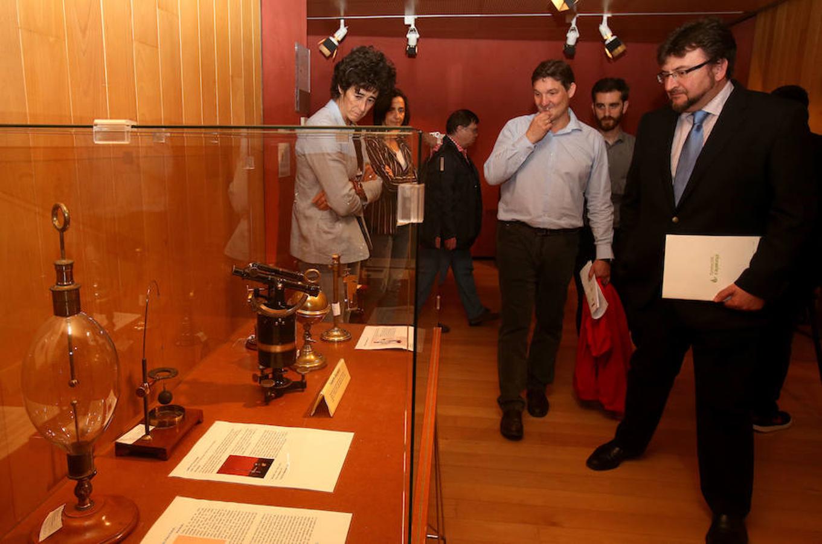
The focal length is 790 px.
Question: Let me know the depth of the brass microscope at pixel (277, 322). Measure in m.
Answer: 1.862 m

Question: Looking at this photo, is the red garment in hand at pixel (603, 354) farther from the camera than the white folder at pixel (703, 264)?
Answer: Yes

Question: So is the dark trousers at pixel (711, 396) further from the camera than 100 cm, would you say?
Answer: Yes

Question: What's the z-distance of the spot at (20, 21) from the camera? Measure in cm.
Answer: 159.5 cm

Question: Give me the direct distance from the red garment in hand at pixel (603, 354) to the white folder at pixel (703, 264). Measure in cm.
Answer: 104.1 cm

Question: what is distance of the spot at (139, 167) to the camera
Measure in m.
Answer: 1.789 m

